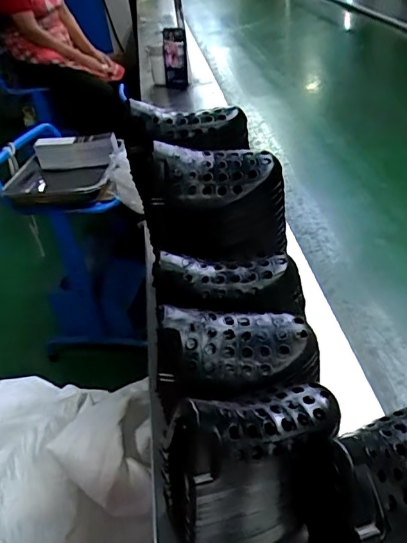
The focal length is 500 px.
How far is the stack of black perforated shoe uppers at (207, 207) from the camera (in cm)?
59.0
